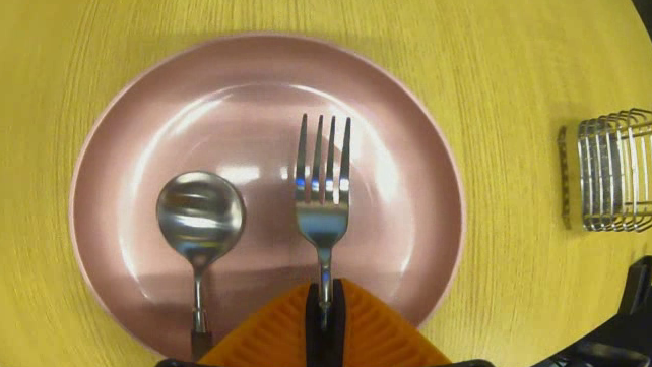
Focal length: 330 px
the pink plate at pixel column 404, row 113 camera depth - 17 centimeters
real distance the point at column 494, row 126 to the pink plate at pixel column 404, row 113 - 9 centimeters
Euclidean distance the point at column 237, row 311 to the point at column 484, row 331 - 18 centimeters
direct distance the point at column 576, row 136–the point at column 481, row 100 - 9 centimeters
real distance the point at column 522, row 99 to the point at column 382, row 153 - 14 centimeters
